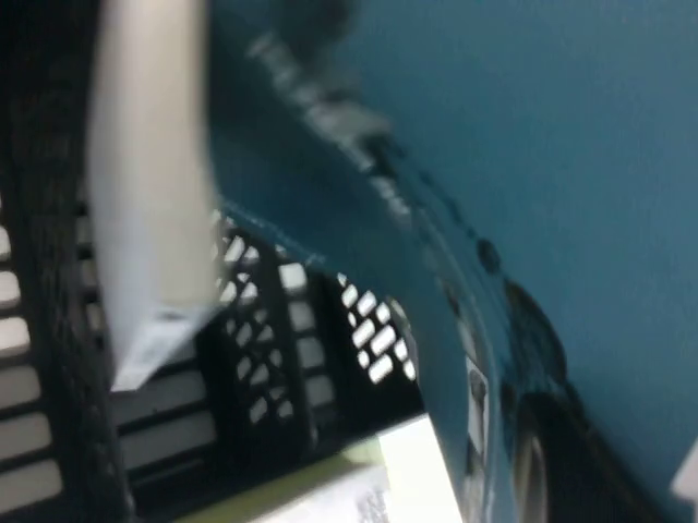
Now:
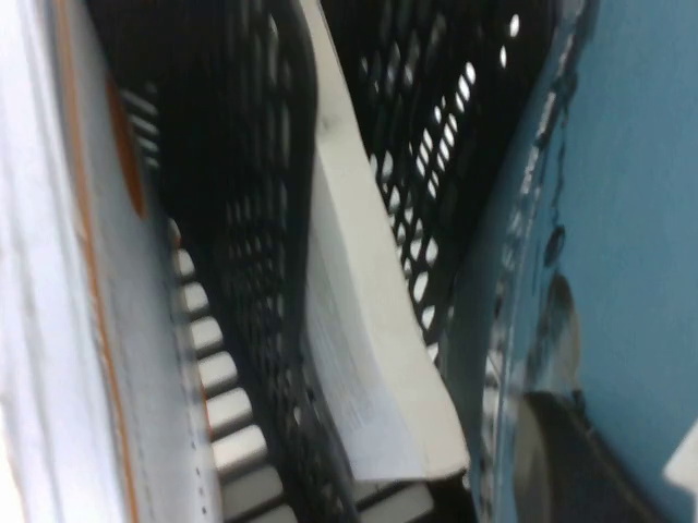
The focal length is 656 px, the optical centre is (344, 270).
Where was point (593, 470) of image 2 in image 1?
on the gripper
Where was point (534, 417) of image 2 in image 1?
on the gripper
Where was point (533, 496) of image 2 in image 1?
on the gripper
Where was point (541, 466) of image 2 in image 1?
on the gripper
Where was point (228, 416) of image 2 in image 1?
out of view
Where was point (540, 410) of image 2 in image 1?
on the gripper
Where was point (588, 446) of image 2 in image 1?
on the gripper
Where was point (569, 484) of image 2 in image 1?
on the gripper
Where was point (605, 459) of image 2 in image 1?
on the gripper
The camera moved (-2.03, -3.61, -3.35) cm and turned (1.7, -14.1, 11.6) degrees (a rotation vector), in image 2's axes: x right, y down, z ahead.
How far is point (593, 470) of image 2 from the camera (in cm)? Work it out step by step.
Match in image 1: it moves with the camera, so can't triangulate
Estimated depth: about 8.2 cm
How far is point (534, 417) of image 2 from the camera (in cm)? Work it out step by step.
Match in image 1: it moves with the camera, so can't triangulate
Estimated depth: about 10.0 cm
